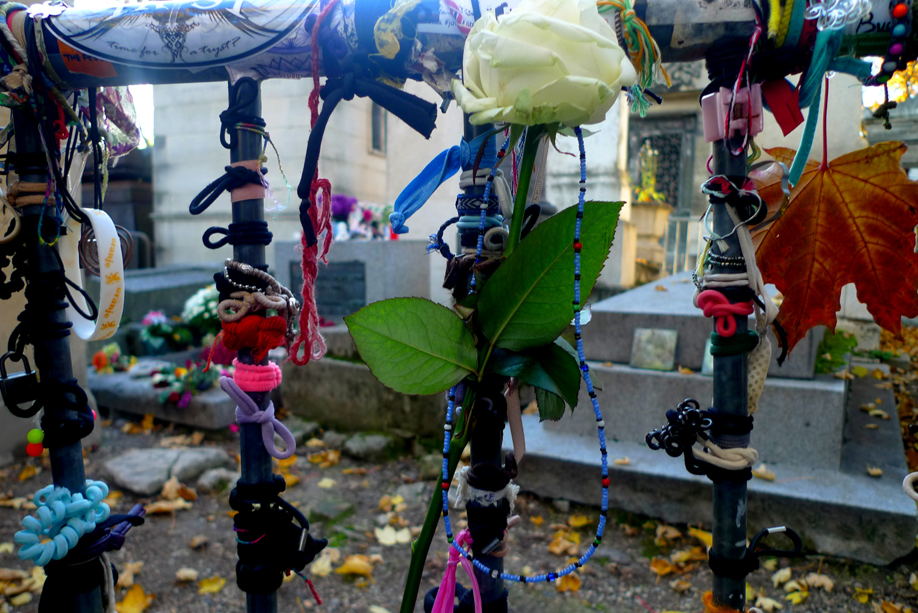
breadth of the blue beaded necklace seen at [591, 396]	0.07 m
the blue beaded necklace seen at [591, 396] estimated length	0.21 m
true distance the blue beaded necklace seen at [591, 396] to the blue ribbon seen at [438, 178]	0.14 m
